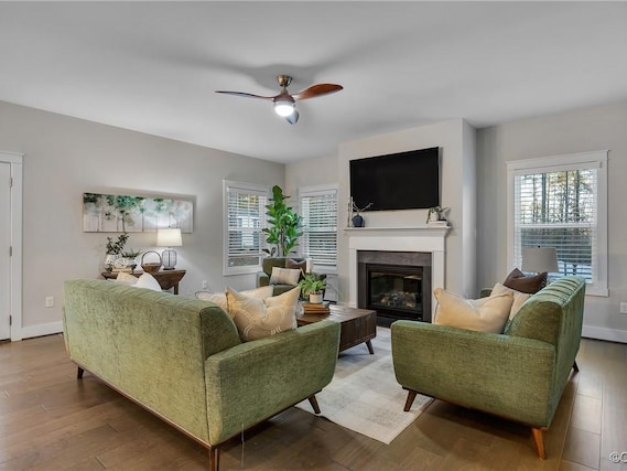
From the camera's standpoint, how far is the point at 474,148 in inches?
187

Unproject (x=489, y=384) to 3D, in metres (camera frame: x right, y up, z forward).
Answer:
(1.00, -0.84, 1.99)

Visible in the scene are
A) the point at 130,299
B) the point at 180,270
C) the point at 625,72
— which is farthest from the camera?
the point at 180,270

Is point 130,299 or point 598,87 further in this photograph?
point 598,87

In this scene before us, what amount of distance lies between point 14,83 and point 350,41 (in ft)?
10.7

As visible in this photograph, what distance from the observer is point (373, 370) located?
3.13 metres

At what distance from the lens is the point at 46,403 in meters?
2.64

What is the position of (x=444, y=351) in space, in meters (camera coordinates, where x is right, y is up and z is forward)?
(0.80, -0.70, 2.14)

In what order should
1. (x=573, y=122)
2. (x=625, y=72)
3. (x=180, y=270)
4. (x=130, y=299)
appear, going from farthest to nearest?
(x=180, y=270)
(x=573, y=122)
(x=625, y=72)
(x=130, y=299)

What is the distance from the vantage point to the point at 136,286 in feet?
8.30

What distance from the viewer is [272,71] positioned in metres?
3.20

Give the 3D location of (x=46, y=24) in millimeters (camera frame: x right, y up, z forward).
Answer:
(-1865, 1475, 2571)

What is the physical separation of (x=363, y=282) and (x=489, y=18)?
144 inches

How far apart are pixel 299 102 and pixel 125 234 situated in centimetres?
296

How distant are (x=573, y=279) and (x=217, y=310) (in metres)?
2.68

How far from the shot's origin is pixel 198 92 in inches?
145

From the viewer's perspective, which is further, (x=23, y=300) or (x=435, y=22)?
(x=23, y=300)

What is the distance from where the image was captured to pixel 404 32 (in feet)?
8.42

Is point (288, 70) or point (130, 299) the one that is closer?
point (130, 299)

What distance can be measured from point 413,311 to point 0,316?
16.0ft

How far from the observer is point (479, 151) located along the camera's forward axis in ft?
15.8

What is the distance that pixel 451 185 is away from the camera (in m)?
4.51

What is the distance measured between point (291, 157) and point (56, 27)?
4.30 m
